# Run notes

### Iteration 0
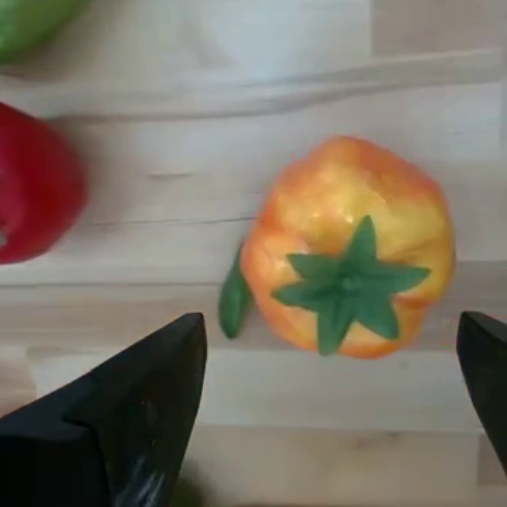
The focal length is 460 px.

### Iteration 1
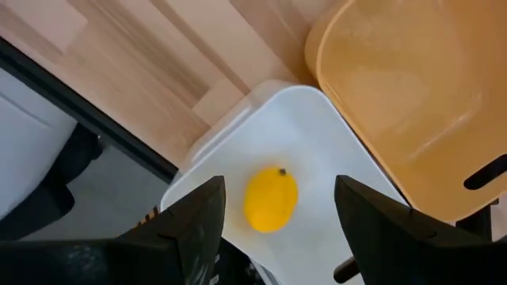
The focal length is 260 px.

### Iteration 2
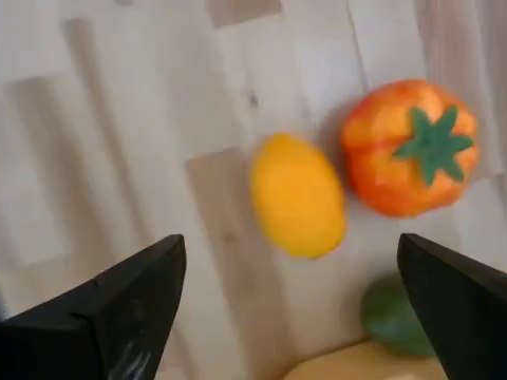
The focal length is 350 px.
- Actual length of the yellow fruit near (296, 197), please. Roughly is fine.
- 76 millimetres
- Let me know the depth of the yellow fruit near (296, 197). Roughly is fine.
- 187 millimetres
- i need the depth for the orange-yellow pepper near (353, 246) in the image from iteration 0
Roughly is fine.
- 147 millimetres
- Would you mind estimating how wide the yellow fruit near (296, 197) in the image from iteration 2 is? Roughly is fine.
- 51 millimetres
